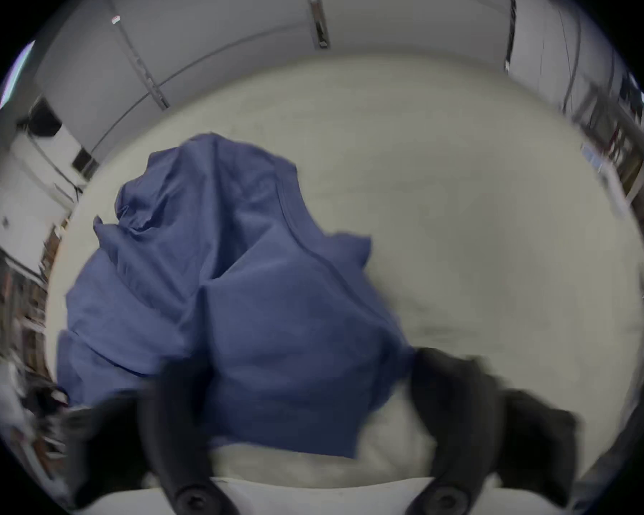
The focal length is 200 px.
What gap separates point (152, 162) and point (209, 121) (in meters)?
0.107

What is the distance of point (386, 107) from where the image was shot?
0.537 feet

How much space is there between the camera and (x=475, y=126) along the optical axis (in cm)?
13.9

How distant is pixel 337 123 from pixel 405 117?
65 millimetres

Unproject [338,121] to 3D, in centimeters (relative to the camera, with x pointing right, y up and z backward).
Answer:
(1.6, 13.0, -16.8)

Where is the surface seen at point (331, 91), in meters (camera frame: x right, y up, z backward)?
(0.011, 0.199, -0.192)

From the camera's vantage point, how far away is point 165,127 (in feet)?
0.953

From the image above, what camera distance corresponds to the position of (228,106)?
23.2 cm

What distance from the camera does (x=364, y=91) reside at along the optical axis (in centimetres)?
18.2

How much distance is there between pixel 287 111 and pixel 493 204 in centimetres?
22.2

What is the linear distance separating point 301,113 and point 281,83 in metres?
0.121

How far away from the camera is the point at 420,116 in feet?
0.500

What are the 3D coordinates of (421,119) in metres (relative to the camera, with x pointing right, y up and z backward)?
(0.095, 0.131, -0.151)

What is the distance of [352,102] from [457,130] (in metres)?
0.111

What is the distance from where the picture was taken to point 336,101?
18.1cm

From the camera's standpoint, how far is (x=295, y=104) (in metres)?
0.192

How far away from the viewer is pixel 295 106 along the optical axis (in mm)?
190
